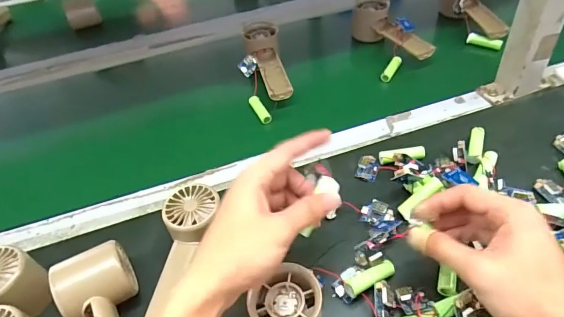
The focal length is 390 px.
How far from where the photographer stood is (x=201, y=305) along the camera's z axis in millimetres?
240

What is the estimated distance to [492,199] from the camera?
10.75 inches

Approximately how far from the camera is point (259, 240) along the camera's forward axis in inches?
9.98

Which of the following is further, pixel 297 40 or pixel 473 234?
pixel 297 40

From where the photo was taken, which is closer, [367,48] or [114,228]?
[114,228]

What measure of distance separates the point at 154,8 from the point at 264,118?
3.186 feet

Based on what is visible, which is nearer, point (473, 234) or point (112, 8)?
point (473, 234)

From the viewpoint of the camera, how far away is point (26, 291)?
34.2 centimetres

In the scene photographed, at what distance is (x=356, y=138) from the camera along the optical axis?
0.488 m

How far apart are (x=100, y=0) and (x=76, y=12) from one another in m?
0.481

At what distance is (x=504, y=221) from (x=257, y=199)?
16.9cm

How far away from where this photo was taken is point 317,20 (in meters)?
1.120

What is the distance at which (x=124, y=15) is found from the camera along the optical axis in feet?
4.093

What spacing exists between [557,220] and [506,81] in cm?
21.9

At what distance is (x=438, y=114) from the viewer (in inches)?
19.81

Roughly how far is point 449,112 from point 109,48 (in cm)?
61.1

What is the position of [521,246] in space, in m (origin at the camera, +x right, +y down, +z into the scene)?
(0.153, 0.056, 0.251)

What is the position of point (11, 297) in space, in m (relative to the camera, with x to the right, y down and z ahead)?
(-0.229, 0.117, 0.333)

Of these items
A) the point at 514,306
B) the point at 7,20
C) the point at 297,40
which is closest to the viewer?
the point at 514,306

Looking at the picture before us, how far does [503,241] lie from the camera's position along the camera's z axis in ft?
0.855

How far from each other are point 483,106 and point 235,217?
1.294 feet

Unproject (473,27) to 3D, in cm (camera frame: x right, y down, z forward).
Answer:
(29.9, -20.4, 61.2)

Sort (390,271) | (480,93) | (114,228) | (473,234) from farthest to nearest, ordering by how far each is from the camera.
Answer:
(480,93) > (114,228) > (390,271) > (473,234)
